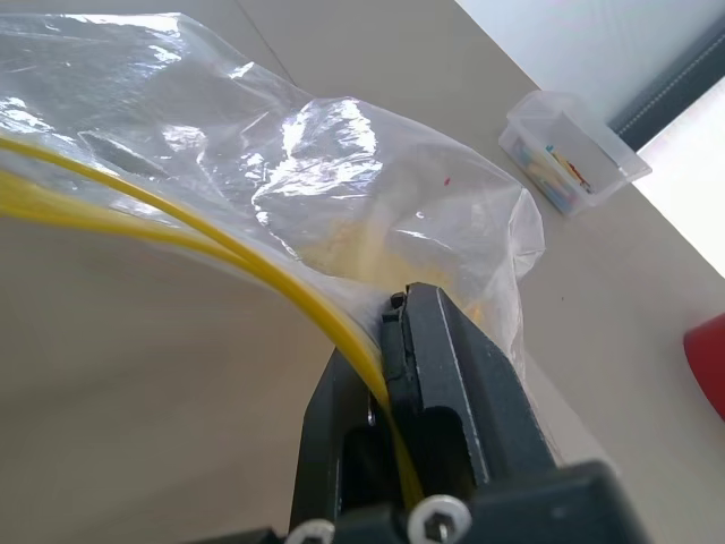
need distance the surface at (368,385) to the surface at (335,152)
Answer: I'd say 9.8cm.
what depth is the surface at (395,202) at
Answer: About 14.0cm from the camera.
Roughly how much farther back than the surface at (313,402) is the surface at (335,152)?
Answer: My estimate is 7.7cm.
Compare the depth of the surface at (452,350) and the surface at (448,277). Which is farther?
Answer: The surface at (448,277), I'd say.
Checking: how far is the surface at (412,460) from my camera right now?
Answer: It's 6.4cm away.
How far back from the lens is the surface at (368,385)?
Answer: About 6.8cm.
